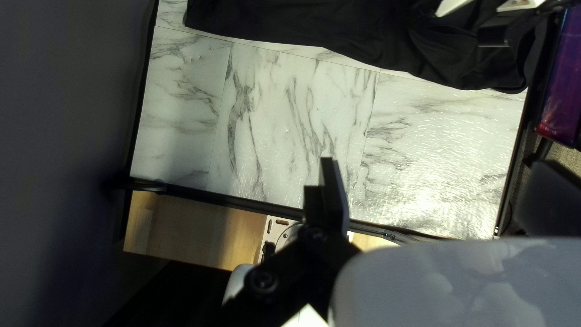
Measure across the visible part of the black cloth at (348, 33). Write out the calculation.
Real size ≈ 68.6 cm
Endpoints: (184, 20), (530, 48)
Size in pixels = √((530 − 184)² + (48 − 20)²) = 347 px
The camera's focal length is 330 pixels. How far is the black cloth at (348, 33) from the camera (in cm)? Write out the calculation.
Distance = focal length × real size ÷ size in pixels = 330 × 68.6 ÷ 347 = 65.2 cm
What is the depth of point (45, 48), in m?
0.432
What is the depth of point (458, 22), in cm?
64.4
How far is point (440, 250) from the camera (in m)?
0.075
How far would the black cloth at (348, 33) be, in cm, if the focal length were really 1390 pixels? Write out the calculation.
Distance = focal length × real size ÷ size in pixels = 1390 × 68.6 ÷ 347 = 274.8 cm
